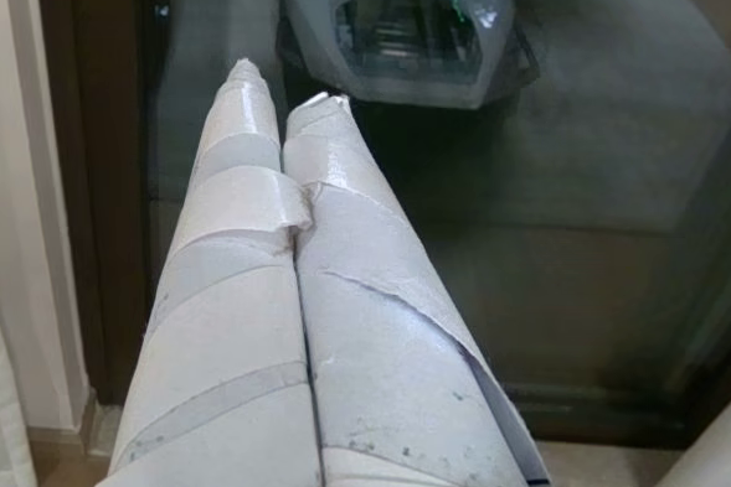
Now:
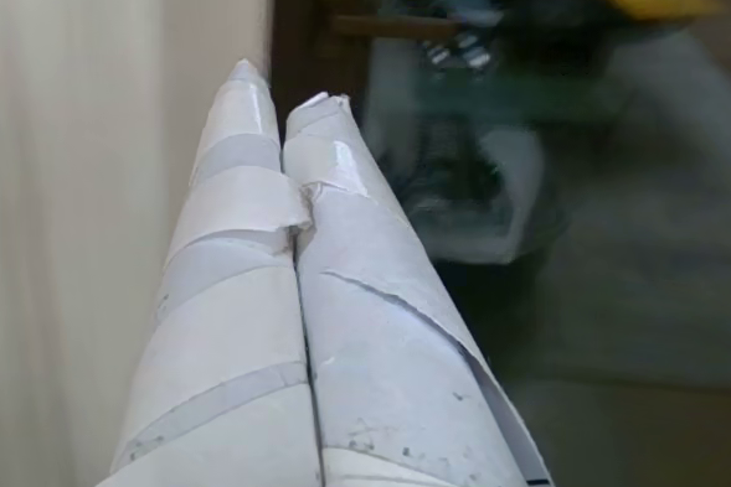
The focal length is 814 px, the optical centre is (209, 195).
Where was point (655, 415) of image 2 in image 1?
[494, 234]
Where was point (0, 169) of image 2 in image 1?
out of view
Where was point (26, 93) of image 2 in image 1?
out of view
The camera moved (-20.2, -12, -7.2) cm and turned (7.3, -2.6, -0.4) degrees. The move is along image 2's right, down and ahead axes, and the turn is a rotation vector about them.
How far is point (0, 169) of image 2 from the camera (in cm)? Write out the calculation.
In image 1: out of view, so can't triangulate
Depth ≈ 70.5 cm
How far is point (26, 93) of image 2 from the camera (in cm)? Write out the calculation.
In image 1: out of view, so can't triangulate
Depth ≈ 68.8 cm
